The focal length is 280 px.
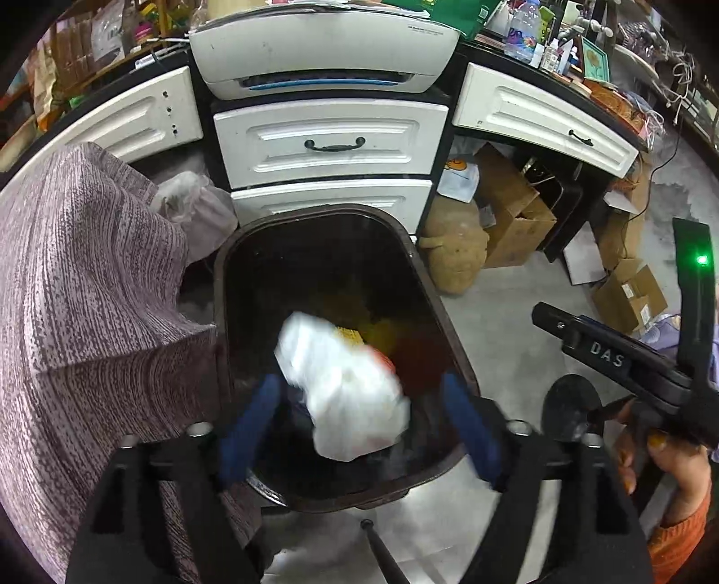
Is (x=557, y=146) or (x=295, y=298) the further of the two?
(x=557, y=146)

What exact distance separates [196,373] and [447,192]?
0.816 meters

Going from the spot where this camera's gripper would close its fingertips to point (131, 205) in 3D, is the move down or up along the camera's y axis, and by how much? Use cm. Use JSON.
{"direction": "up", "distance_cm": 10.2}

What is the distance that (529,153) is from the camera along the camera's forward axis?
857 millimetres

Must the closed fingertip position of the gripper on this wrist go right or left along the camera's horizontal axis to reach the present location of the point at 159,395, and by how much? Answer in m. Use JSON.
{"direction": "left", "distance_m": 0.116}

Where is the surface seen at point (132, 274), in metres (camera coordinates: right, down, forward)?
(-0.148, -0.018, 0.133)

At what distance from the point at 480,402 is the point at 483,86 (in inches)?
22.01

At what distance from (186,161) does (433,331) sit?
1.812 feet

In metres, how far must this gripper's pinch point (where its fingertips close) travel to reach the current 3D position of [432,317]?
0.144

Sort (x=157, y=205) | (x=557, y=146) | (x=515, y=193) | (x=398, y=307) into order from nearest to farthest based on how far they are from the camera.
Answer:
(x=398, y=307) < (x=157, y=205) < (x=557, y=146) < (x=515, y=193)

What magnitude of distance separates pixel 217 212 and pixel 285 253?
283mm

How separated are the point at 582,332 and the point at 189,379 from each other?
9.83 inches

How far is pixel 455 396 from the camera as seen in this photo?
0.101 meters

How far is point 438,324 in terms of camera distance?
0.811 ft

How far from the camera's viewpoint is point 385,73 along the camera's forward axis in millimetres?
334

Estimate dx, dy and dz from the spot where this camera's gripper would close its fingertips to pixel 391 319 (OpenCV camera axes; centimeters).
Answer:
(4.1, -1.2, 23.2)

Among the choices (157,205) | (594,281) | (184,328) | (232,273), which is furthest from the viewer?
(594,281)

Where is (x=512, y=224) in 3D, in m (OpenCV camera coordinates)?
(0.494, -0.253, 0.781)

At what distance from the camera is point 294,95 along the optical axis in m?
0.359

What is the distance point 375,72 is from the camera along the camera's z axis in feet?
1.084

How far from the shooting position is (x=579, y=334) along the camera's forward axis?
11.8 cm

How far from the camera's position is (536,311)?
0.175 metres

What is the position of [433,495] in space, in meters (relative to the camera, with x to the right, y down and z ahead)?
(0.195, 0.521, 0.590)

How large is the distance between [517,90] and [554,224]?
0.627 metres

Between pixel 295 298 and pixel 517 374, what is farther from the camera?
pixel 517 374

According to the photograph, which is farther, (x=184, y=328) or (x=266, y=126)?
(x=266, y=126)

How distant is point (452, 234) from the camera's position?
0.767 m
